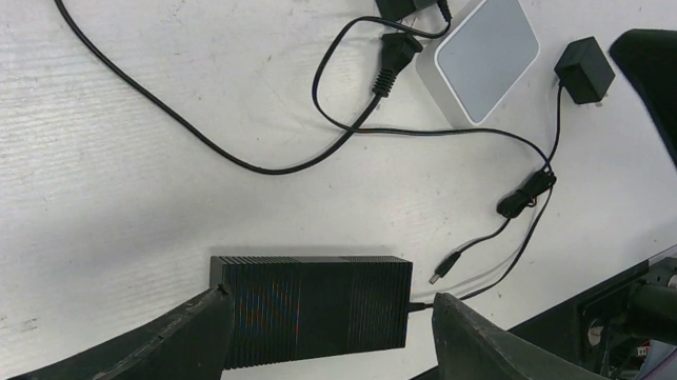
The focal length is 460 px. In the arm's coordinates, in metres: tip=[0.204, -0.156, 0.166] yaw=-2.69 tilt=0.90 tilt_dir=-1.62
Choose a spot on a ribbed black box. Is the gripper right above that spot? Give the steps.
Ribbed black box: at (319, 305)
Going straight down, the gripper lands at: (209, 246)
Error right in the picture: about 0.064 m
Error up in the picture: about -0.040 m
Picture right, in the arm's axes = (cos(yaw), sin(yaw)) = (cos(-2.69), sin(-2.69)) = (-0.900, -0.436)
Picture up, in the arm's axes = (-sin(yaw), cos(yaw)) = (0.436, -0.900)
Move = error right * picture right + error up * picture up = 0.064 * (-0.900, -0.436) + (-0.040) * (0.436, -0.900) = (-0.075, 0.008) m
Target = tip + move = (0.204, -0.156) + (-0.075, 0.008) = (0.129, -0.148) m
Length of the move = sqrt((-0.075)^2 + 0.008^2) = 0.075 m
Lined up (within 0.02 m)? 0.075 >= 0.02, so no
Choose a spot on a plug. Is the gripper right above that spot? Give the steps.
Plug: at (402, 46)
Going straight down, the gripper lands at: (209, 246)
Error right in the picture: about 0.126 m
Error up in the picture: about 0.132 m
Picture right, in the arm's axes = (cos(yaw), sin(yaw)) = (cos(-2.69), sin(-2.69)) = (-0.900, -0.436)
Picture up, in the arm's axes = (-sin(yaw), cos(yaw)) = (0.436, -0.900)
Move = error right * picture right + error up * picture up = 0.126 * (-0.900, -0.436) + 0.132 * (0.436, -0.900) = (-0.056, -0.174) m
Target = tip + move = (0.204, -0.156) + (-0.056, -0.174) = (0.148, -0.330) m
Length of the move = sqrt((-0.056)^2 + (-0.174)^2) = 0.183 m
Lined up (within 0.02 m)? 0.183 >= 0.02, so no
